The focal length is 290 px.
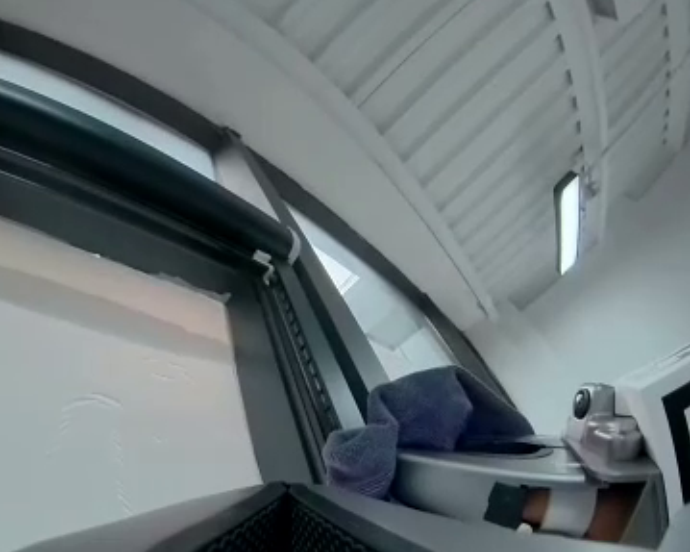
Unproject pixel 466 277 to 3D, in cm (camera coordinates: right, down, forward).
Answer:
(91.6, -0.8, 223.0)

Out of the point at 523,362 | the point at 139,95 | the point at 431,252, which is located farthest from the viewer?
the point at 523,362

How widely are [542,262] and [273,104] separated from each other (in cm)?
305.0

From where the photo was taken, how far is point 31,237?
6.87 inches

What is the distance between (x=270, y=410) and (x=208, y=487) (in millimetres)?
77

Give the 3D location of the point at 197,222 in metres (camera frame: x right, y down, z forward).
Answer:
(-0.132, -0.055, 0.249)

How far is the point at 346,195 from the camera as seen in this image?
136.0 centimetres

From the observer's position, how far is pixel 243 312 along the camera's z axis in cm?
28.9

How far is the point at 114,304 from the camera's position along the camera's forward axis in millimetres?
201

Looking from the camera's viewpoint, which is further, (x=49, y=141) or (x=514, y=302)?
(x=514, y=302)

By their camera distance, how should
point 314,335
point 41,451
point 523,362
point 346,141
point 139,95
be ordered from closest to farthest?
point 41,451 < point 314,335 < point 139,95 < point 346,141 < point 523,362

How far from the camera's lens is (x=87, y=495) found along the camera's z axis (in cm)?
8.5

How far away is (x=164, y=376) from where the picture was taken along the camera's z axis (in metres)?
0.189

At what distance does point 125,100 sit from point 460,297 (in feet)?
7.728

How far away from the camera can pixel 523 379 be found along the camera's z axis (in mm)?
2527

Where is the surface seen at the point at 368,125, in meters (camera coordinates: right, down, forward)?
(0.116, -0.668, 1.303)

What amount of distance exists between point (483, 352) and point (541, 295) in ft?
3.300

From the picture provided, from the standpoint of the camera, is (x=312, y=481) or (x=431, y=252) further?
(x=431, y=252)

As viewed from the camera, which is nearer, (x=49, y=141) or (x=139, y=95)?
(x=49, y=141)

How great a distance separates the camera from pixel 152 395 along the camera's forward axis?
0.168 m

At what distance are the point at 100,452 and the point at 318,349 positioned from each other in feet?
0.572

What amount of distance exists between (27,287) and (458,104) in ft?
6.153

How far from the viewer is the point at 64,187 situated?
6.20 inches
